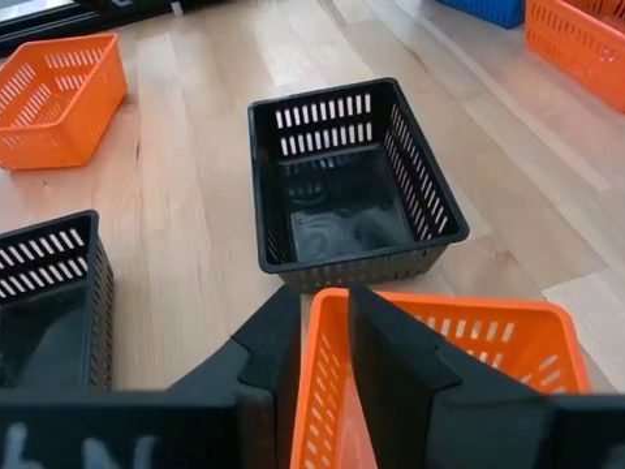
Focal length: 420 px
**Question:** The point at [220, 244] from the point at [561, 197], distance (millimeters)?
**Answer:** Roughly 241 mm in a straight line.

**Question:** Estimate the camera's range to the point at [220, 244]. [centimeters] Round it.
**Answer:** That's 30 cm.

